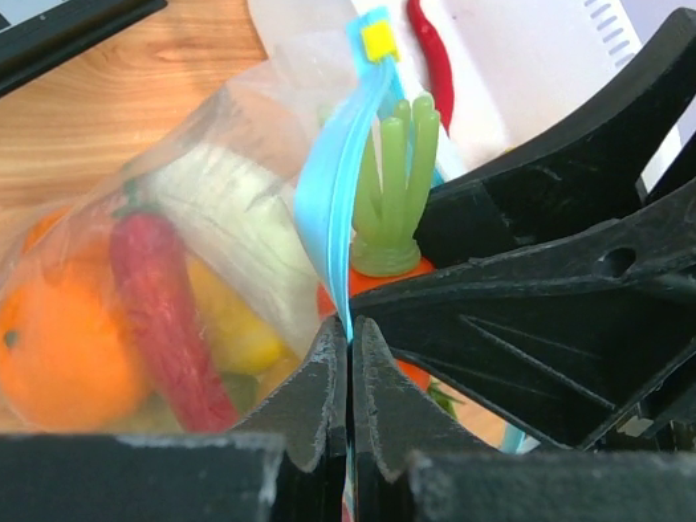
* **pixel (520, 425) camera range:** 17 cm.
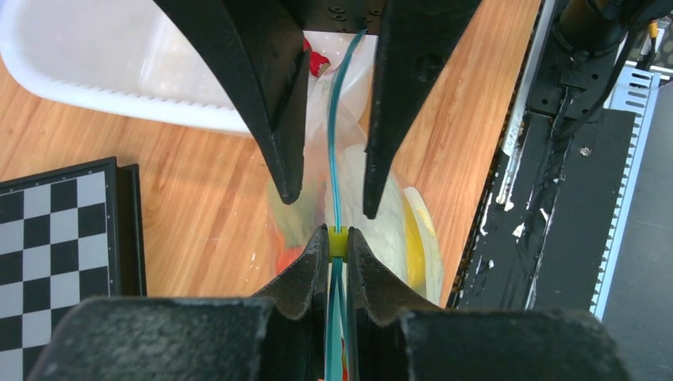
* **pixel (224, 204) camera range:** 40 cm.
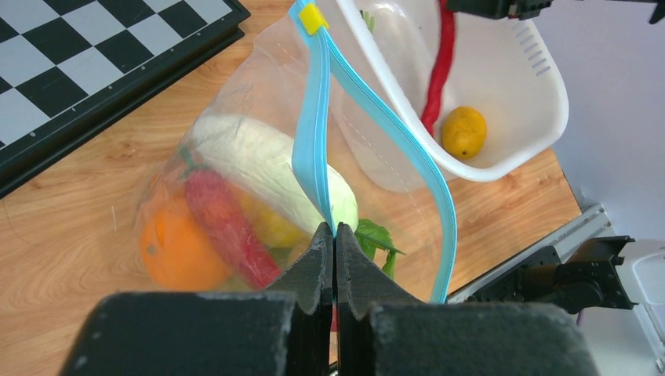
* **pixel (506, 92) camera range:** 48 cm.
